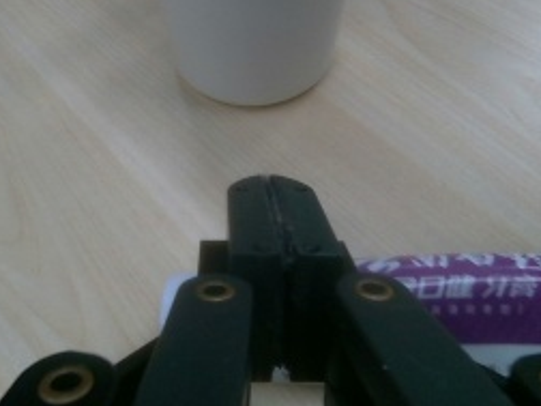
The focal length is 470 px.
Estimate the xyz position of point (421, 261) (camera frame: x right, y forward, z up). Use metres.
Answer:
(0.040, 0.130, -0.015)

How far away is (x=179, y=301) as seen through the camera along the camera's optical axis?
2.63 inches

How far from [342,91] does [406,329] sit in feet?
0.480

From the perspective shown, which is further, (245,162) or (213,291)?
(245,162)

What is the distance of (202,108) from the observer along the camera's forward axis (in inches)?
7.49

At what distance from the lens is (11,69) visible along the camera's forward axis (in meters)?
0.200

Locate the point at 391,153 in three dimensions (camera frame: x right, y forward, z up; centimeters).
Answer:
(4.5, 18.1, 1.9)

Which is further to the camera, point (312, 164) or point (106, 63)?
point (106, 63)

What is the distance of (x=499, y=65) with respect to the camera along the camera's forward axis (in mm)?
205

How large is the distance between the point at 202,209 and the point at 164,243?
0.061 feet

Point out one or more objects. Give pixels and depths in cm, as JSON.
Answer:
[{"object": "cup", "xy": [256, 11], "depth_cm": 14.4}, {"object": "tube", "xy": [520, 301], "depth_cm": 12.5}]

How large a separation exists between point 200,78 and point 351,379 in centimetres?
13.8

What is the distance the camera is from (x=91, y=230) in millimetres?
162

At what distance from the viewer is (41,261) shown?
0.511 feet

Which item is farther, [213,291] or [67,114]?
[67,114]

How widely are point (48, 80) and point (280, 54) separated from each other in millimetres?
108

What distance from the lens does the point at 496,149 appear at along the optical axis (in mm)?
183

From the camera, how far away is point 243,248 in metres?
0.079
